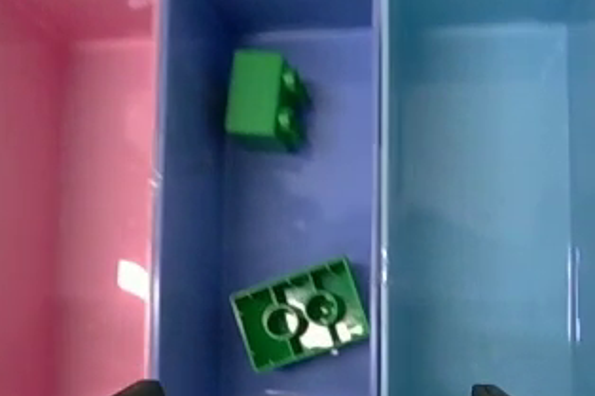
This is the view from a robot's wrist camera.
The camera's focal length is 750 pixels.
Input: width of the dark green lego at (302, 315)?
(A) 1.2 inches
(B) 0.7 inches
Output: (A) 1.2 inches
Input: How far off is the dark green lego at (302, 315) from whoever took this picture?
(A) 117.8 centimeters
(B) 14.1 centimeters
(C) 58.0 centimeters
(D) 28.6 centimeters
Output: (D) 28.6 centimeters
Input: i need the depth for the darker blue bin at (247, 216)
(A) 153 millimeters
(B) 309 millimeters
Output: (B) 309 millimeters
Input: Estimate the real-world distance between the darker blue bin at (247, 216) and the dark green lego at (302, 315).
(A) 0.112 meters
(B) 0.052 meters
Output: (B) 0.052 meters
